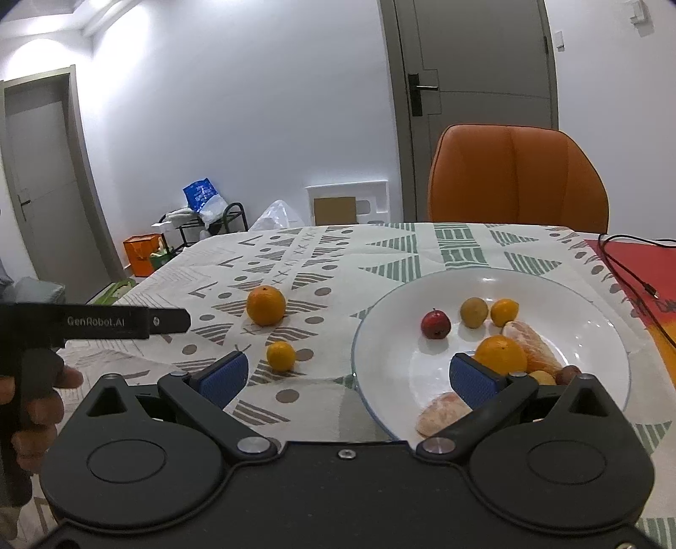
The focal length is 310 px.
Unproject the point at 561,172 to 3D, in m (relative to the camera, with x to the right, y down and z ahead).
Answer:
(0.527, -0.263, 0.613)

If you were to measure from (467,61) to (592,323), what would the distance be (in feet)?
5.21

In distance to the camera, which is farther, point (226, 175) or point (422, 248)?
point (226, 175)

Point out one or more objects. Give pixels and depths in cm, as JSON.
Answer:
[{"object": "red fruit", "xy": [435, 323], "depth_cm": 24.8}, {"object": "plate", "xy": [600, 334], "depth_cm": 18.5}, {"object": "small orange", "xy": [280, 356], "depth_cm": 24.7}]

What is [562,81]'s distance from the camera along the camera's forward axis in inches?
41.89

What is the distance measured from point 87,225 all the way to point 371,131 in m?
2.40

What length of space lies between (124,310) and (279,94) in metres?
1.75

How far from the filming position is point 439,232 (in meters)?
0.46

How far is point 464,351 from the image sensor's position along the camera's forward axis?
0.788 feet

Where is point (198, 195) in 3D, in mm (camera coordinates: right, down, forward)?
(-929, -522, 1762)

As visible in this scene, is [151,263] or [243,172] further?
[151,263]

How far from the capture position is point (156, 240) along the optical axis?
2025 mm

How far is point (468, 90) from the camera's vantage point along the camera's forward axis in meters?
1.31

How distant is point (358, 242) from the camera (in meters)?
0.47

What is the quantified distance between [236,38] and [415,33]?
1.02 metres

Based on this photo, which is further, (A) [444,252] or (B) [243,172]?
(B) [243,172]

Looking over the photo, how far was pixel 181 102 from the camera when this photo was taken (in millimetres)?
1628

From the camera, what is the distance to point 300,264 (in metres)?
0.41
